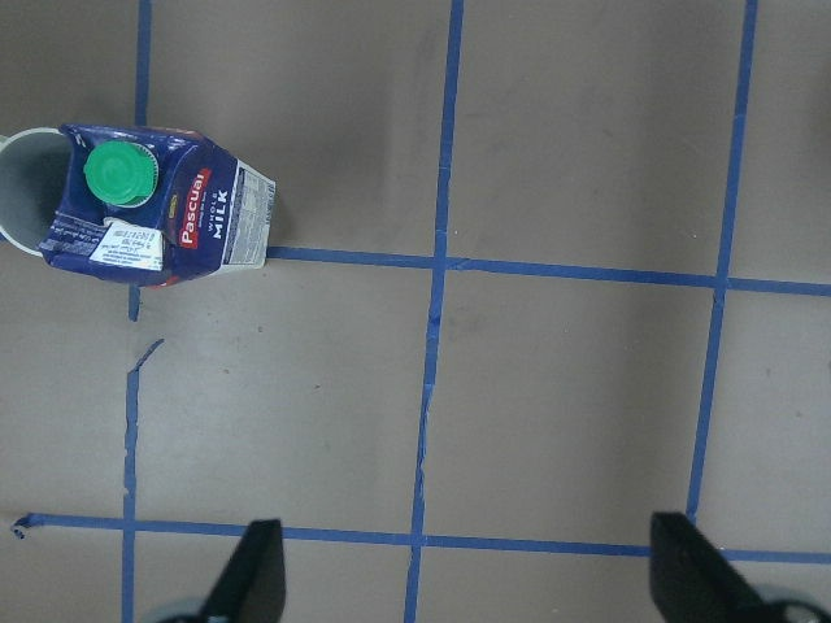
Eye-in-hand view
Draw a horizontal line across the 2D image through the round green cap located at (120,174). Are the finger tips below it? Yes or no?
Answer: Yes
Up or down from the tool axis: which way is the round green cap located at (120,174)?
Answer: Up
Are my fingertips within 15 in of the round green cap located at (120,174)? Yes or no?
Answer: Yes
